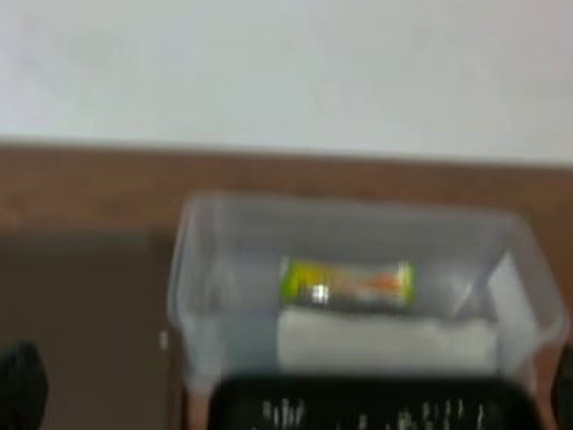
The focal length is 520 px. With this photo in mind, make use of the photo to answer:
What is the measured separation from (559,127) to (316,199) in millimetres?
342

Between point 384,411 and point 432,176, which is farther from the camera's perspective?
point 432,176

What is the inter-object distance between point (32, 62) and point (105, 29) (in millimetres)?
98

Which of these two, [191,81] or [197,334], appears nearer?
[197,334]

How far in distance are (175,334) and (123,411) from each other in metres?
0.081

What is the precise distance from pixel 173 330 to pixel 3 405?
1.355ft

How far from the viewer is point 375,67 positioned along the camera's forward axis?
594mm

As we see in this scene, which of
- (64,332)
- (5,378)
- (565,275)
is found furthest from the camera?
(565,275)

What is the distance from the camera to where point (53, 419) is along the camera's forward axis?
425 millimetres

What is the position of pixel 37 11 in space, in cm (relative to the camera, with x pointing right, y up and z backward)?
(-26.0, 21.3, -53.2)

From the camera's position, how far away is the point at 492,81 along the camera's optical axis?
615 millimetres

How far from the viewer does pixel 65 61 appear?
57.3 centimetres

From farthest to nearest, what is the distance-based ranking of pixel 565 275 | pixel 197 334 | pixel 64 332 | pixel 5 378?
1. pixel 565 275
2. pixel 64 332
3. pixel 197 334
4. pixel 5 378

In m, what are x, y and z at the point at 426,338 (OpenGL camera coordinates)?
(0.130, -0.115, -0.480)

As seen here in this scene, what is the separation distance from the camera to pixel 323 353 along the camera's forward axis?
0.457 meters

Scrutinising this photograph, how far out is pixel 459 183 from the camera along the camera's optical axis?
667 mm

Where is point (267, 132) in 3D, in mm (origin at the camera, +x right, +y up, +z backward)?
(-24, 105, -655)

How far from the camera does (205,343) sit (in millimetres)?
423

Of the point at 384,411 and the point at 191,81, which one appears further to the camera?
the point at 191,81

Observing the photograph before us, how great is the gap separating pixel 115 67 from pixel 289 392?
15.74 inches

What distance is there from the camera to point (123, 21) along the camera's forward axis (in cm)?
54.3

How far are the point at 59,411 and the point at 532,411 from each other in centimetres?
40.0

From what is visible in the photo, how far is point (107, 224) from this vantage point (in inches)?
22.44
